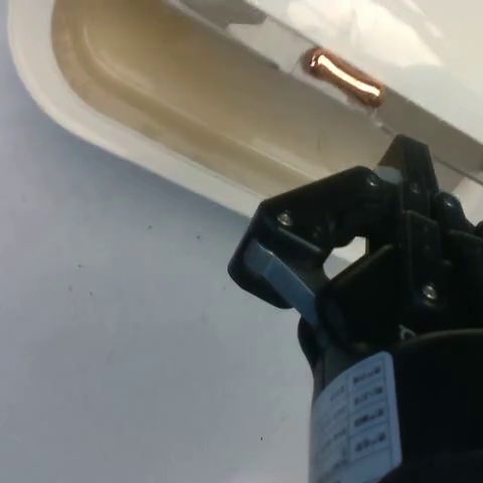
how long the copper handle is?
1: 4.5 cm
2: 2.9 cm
1

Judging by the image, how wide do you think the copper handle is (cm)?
1.2 cm

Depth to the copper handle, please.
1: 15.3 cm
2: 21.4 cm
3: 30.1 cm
3

